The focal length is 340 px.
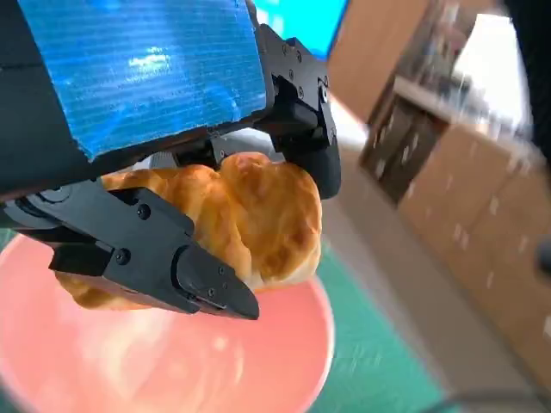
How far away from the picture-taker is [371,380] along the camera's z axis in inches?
12.29

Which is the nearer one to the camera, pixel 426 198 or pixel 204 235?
pixel 204 235

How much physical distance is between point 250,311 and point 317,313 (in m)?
0.128

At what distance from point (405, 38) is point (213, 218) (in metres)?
3.219

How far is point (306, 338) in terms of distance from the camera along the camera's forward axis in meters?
0.222

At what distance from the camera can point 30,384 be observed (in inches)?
5.18

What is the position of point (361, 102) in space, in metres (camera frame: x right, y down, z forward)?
(0.786, -0.959, 3.051)

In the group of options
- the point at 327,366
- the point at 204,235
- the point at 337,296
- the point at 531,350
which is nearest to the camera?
the point at 204,235

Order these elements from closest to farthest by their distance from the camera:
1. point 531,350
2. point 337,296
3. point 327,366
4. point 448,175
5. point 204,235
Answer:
point 204,235
point 327,366
point 337,296
point 531,350
point 448,175

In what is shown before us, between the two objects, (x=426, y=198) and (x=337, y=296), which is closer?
(x=337, y=296)

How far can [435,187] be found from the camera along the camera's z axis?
7.352 ft

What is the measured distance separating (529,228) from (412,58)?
1.792 metres

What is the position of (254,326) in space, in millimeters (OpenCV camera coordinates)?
(-15, 89, 253)

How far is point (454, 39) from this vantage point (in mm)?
2507

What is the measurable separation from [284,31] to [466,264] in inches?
63.62

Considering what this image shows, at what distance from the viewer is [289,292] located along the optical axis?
0.253 meters

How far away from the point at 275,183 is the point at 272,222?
1.5 centimetres

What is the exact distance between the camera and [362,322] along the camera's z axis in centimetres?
37.7

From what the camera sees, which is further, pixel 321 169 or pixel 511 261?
pixel 511 261

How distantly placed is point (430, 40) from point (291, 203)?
316.7 centimetres

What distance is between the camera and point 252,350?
0.786 feet

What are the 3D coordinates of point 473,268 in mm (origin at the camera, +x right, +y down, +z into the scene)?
(1114, 337, 1870)

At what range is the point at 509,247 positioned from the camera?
1.718m
